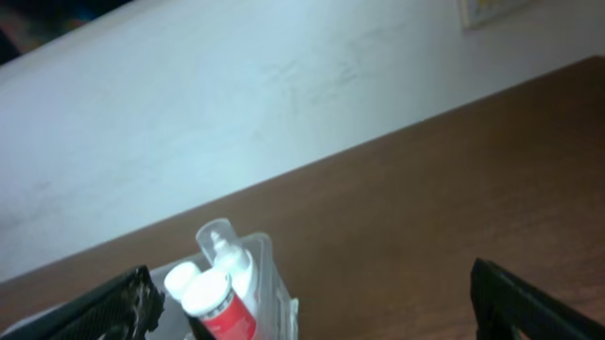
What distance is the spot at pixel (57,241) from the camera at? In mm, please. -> 688 mm.
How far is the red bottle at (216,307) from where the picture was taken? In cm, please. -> 19.3 cm.
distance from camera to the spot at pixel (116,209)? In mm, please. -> 661 mm.
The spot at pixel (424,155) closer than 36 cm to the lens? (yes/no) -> No.
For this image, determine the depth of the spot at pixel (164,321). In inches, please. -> 13.4 in.
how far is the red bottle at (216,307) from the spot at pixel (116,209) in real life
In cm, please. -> 58.1 cm.
